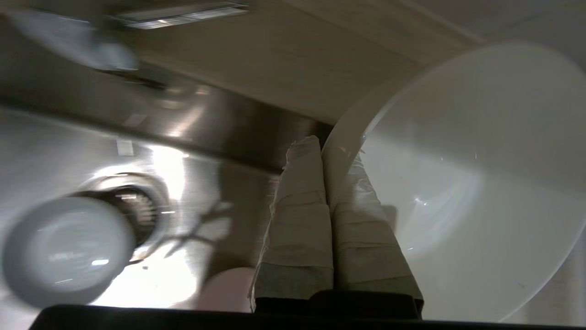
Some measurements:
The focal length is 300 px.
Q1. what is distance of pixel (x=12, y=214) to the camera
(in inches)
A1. Estimated at 13.4 inches.

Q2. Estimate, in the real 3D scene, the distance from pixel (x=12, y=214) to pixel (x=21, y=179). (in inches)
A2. 1.6 inches

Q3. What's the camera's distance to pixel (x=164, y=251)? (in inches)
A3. That's 15.5 inches.

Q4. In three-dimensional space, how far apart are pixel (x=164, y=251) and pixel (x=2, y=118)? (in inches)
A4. Somewhere around 9.7 inches.

